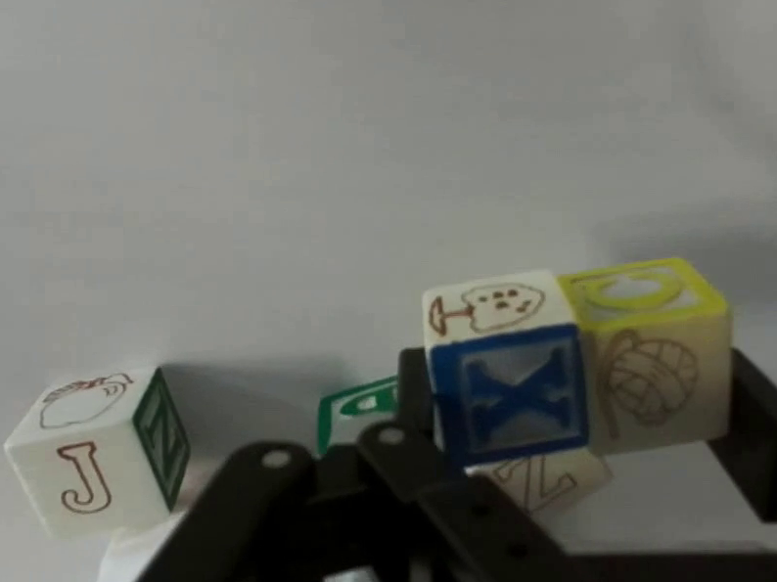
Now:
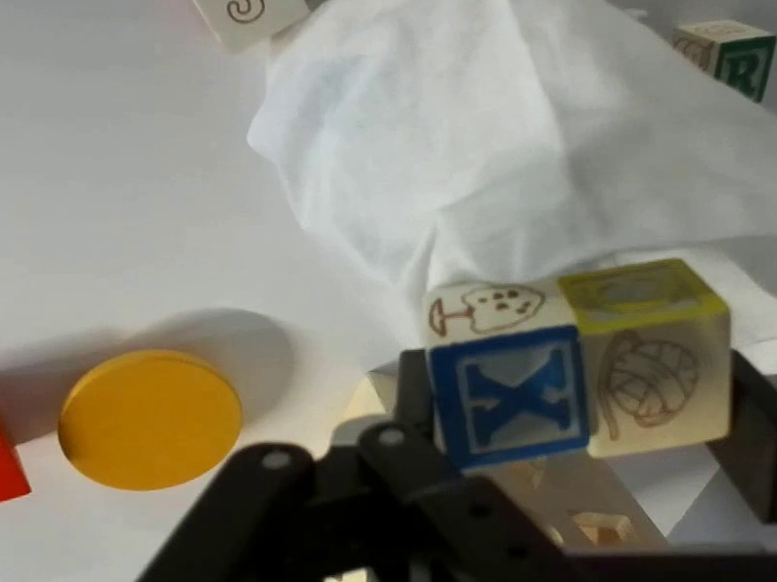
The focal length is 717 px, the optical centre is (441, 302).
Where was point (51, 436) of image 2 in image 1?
out of view
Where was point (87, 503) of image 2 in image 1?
out of view
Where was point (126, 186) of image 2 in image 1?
out of view
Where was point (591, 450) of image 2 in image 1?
moved
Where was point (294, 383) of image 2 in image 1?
out of view
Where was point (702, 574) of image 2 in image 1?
on the gripper
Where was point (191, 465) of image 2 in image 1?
out of view
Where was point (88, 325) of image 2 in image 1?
out of view
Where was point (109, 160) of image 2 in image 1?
out of view
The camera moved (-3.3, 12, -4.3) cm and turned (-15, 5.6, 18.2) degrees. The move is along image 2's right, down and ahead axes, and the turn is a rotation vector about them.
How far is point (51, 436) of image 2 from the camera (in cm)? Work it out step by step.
Same point in image 1: out of view, so can't triangulate
Depth ≈ 31.2 cm
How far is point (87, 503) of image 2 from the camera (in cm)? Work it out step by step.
Same point in image 1: out of view, so can't triangulate
Depth ≈ 33.9 cm
